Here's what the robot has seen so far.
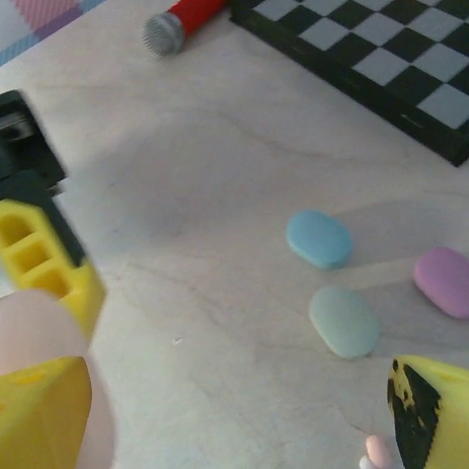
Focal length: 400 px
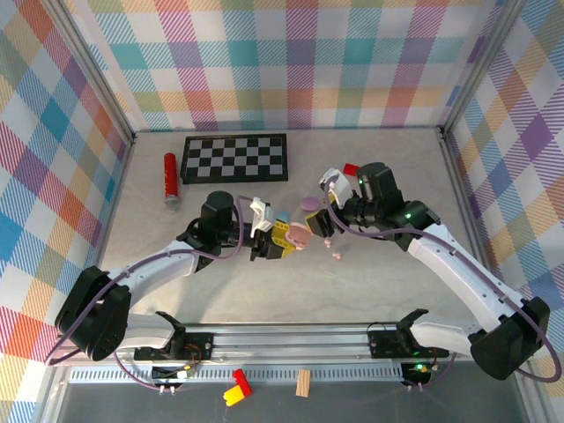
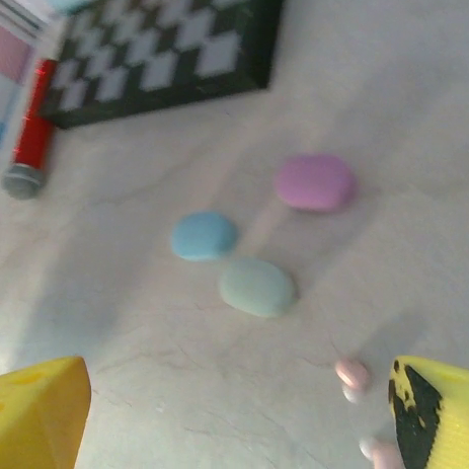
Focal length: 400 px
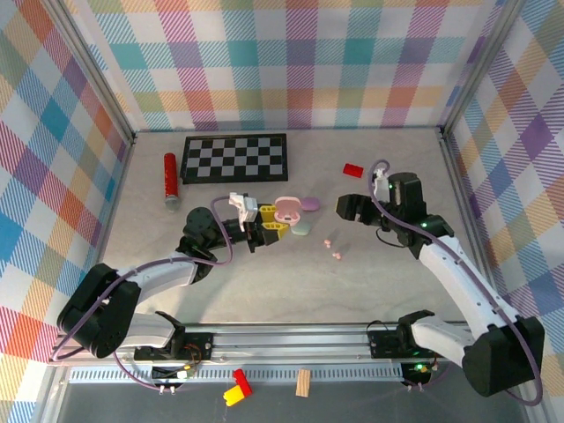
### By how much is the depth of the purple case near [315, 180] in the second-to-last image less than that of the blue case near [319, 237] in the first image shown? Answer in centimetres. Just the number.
5

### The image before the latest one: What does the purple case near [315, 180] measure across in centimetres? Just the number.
4

